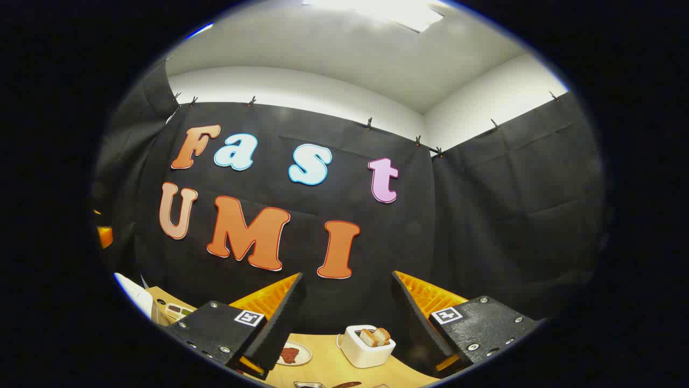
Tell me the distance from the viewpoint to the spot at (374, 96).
2066 mm.
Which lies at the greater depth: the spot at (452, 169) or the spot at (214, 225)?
The spot at (452, 169).
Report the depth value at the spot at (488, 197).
739 mm.
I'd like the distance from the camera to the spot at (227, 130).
728 mm.
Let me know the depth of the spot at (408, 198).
980 mm.
